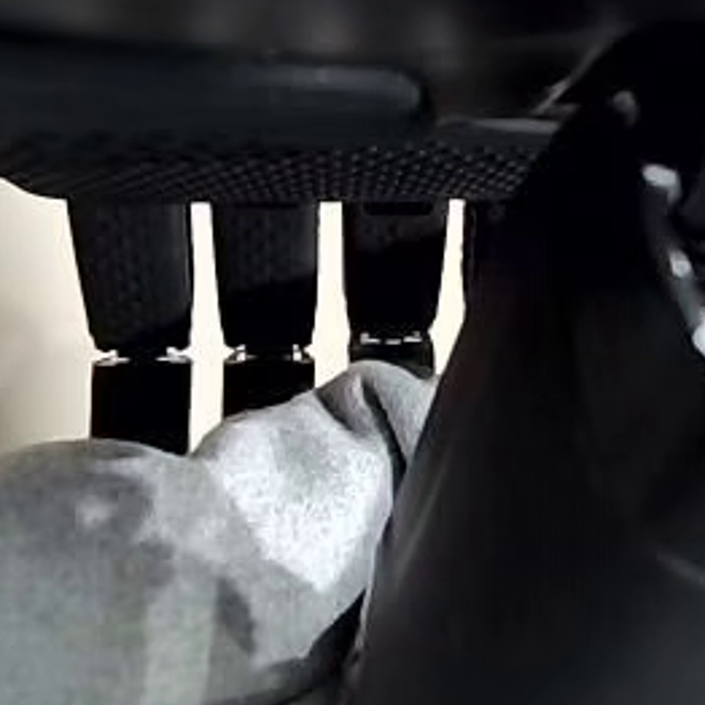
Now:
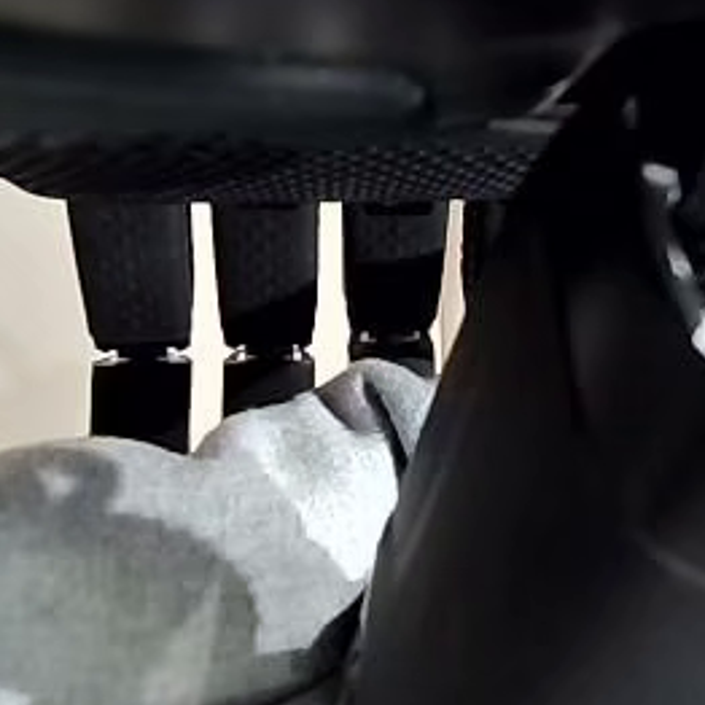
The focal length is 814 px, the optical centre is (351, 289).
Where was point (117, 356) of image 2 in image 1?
on the gripper
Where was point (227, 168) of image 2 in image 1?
on the gripper
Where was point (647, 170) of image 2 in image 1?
on the gripper
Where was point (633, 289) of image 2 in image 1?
on the gripper
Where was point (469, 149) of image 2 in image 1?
on the gripper
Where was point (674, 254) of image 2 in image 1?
on the gripper
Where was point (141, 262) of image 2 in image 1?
on the gripper
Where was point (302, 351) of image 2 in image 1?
on the gripper
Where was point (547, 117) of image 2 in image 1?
on the gripper
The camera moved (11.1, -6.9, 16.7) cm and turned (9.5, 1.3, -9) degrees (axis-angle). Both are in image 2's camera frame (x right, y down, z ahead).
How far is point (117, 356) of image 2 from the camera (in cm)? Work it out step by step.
Same point in image 1: it moves with the camera, so can't triangulate
Depth ≈ 13.4 cm
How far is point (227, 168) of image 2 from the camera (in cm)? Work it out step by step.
Same point in image 1: it moves with the camera, so can't triangulate
Depth ≈ 8.5 cm
